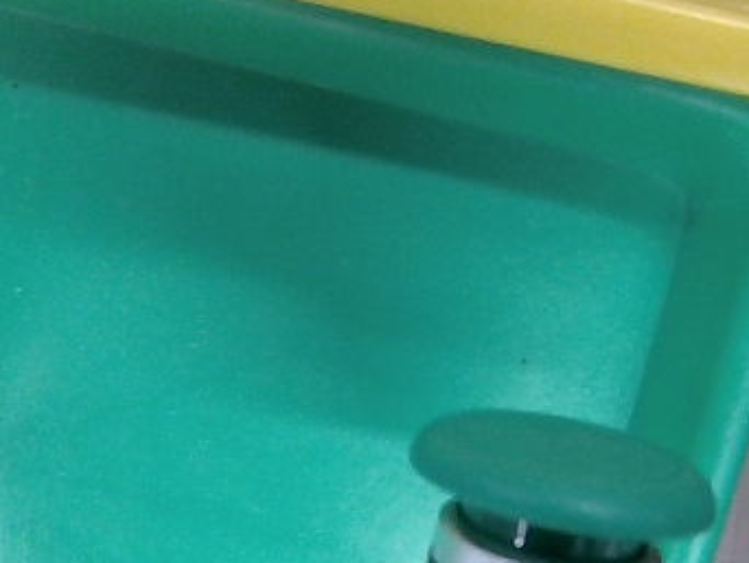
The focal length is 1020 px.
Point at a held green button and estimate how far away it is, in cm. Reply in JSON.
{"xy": [559, 474], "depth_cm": 13.7}
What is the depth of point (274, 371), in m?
0.244
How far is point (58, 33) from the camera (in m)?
0.232
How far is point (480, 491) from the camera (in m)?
0.134
